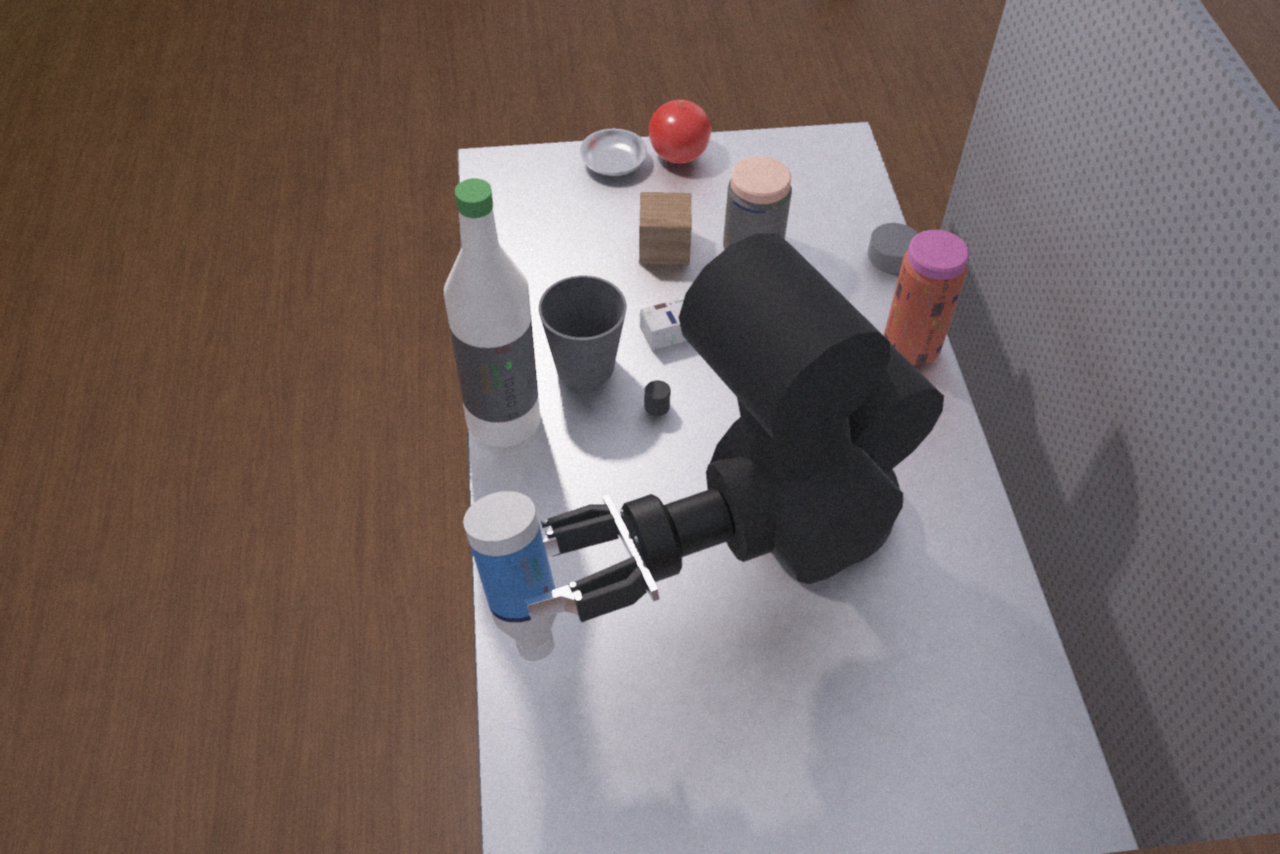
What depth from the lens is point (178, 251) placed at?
263.0 centimetres

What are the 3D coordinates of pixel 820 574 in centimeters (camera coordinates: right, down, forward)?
(14.5, 11.9, 93.8)

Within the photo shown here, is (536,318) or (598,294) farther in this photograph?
(536,318)

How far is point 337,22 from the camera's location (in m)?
3.175

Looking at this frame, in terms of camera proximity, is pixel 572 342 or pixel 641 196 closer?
pixel 572 342

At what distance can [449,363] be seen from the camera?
7.994 ft

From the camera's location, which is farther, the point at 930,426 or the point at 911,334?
the point at 911,334

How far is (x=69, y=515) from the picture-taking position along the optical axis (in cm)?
219.8

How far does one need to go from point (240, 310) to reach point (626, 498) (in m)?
1.664

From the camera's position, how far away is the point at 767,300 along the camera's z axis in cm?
82.1

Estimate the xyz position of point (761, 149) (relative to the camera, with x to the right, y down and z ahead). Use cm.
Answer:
(15.1, -34.6, 145.0)

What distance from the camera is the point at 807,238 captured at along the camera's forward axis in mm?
1354

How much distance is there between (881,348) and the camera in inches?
32.85

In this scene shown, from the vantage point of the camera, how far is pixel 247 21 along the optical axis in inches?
124.95

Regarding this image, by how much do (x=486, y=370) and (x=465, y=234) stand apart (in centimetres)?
14.7

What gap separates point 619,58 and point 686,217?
6.403 ft

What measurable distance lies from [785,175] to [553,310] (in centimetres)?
29.6
